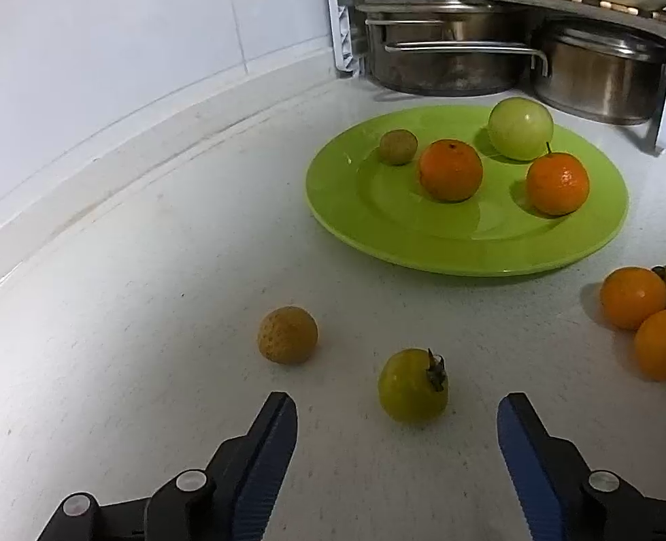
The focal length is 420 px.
Measured from the camera, the pale green apple seen at (519, 129) is 26.7 cm away.
From where the picture was taken, the green plate seen at (402, 233) is about 23.1 cm away.
The distance between the lens and the brown lychee-like fruit seen at (288, 333) is 18.2 cm.
The depth of the stem seen at (437, 373) is 14.9 cm.
The point at (402, 252) has a depth from the camera of 21.1 cm.
The point at (429, 455) sits 14.9 cm from the camera.
The straight-line distance between the pale green apple seen at (519, 129) and the stem seen at (437, 373) is 20.6 cm.
By my estimate, the point at (409, 182) is 28.5 cm from the camera.
